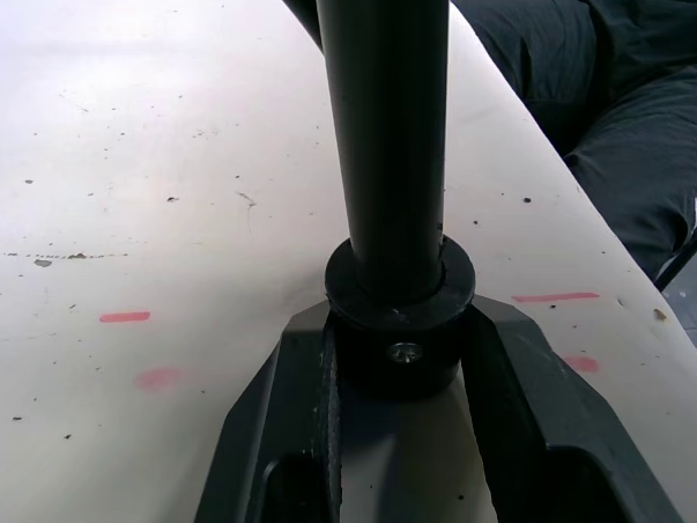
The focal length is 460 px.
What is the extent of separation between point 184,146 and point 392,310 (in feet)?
0.369

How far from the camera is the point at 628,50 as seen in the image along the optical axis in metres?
0.655

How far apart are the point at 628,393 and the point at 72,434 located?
11.7cm

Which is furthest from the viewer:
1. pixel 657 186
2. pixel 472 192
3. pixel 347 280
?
pixel 657 186

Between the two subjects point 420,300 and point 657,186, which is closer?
point 420,300

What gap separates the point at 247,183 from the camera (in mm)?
145

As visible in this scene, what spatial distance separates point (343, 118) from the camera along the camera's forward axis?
6.3cm

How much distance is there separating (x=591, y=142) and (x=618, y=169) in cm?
7.1

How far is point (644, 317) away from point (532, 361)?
65mm

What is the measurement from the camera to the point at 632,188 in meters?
0.485

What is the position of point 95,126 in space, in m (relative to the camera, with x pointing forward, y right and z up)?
(0.164, -0.091, 0.048)

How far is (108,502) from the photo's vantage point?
0.268 ft

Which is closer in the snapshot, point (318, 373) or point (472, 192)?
point (318, 373)

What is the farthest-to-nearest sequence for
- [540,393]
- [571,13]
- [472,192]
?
1. [571,13]
2. [472,192]
3. [540,393]

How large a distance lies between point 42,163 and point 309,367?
13.4cm

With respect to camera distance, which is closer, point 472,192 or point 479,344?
point 479,344

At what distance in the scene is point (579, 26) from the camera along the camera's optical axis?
2.165 feet

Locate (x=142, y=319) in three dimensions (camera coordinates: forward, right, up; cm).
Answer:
(10.9, -4.9, -1.4)

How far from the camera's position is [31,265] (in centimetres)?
12.1

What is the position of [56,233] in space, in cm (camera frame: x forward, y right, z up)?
(12.9, -8.3, 0.8)

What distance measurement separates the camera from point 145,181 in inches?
5.72

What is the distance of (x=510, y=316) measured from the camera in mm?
78

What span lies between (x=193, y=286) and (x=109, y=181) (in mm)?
57
